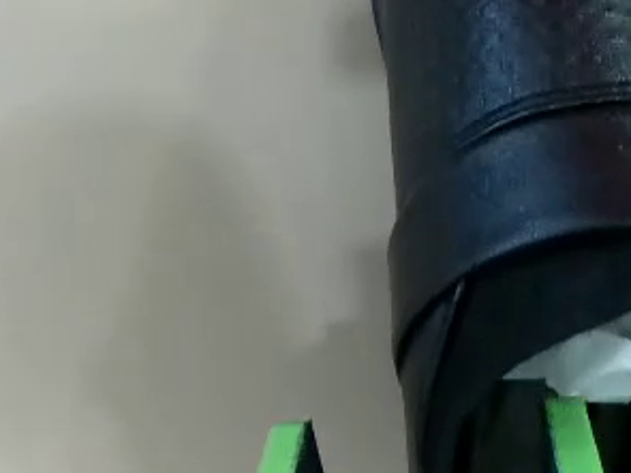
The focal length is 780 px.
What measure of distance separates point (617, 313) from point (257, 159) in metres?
0.118

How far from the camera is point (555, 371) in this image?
12.6cm

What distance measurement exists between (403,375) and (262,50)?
0.349 feet

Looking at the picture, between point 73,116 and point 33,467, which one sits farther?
point 33,467

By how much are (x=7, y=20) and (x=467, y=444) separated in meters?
0.168

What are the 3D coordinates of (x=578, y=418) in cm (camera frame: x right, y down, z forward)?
(4.4, 3.1, 12.3)

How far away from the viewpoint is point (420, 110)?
14.0 centimetres

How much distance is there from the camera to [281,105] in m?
0.204

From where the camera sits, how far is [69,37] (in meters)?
0.204

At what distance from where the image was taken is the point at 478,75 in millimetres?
131

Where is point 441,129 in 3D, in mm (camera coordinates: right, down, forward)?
(22, -19, 133)

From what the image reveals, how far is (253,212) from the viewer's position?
211 millimetres

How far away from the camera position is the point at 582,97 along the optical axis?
122 mm

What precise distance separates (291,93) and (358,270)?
2.02 inches

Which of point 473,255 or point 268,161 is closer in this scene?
point 473,255

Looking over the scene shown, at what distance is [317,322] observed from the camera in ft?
0.708

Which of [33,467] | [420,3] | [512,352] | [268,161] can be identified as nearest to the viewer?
[512,352]

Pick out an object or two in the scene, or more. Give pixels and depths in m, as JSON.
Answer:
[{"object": "tan worktop", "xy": [9, 33], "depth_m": 0.204}]
